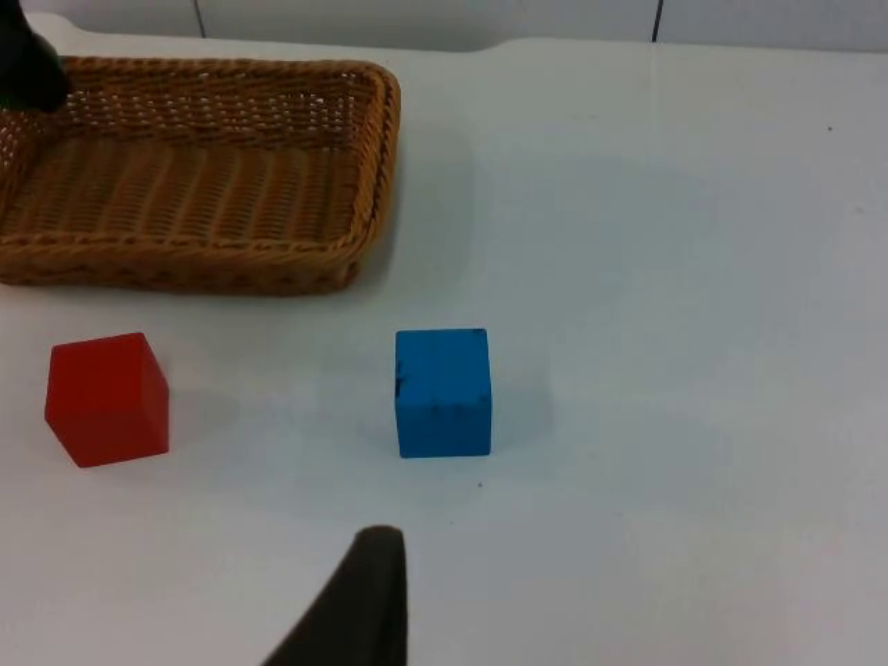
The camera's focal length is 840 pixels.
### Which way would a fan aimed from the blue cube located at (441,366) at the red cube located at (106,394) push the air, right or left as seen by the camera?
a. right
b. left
b. left

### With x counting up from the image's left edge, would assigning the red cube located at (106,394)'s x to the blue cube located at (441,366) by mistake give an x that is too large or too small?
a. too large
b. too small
b. too small

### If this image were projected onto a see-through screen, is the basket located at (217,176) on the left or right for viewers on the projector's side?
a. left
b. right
a. left

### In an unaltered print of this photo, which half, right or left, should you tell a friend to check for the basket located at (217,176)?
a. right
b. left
b. left

